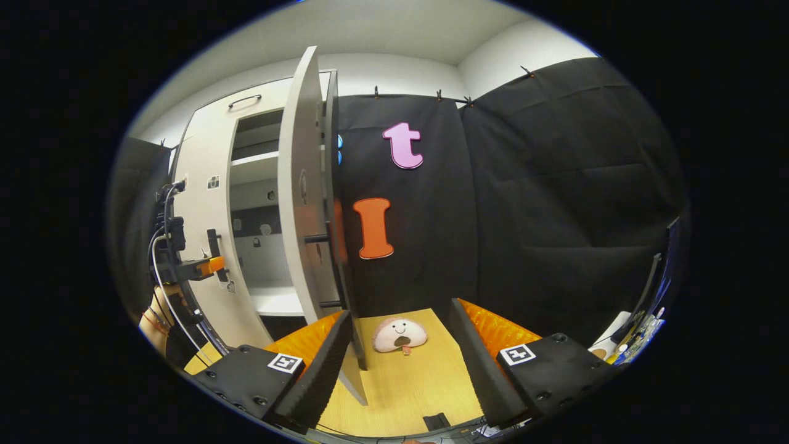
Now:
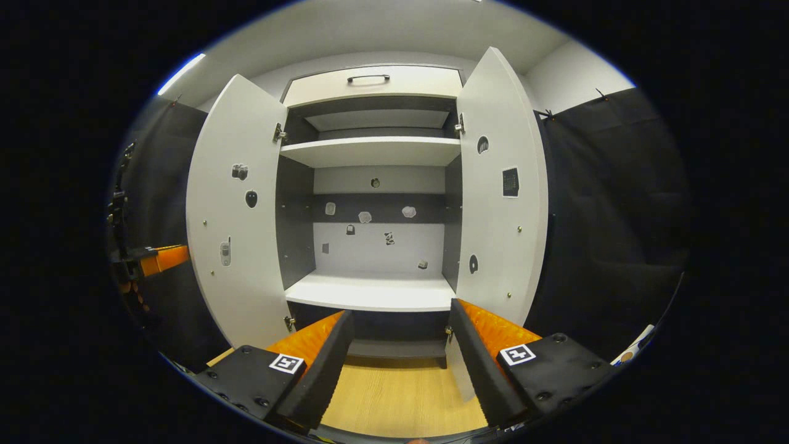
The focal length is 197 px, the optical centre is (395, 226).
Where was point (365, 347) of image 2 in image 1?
hidden
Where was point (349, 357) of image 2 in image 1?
hidden
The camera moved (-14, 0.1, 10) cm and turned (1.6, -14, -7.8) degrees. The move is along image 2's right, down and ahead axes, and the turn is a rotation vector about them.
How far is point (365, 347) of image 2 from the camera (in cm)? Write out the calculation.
Same point in image 1: hidden, so can't triangulate
Depth ~ 52.1 cm
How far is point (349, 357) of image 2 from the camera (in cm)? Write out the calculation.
Same point in image 1: hidden, so can't triangulate
Depth ~ 56.7 cm
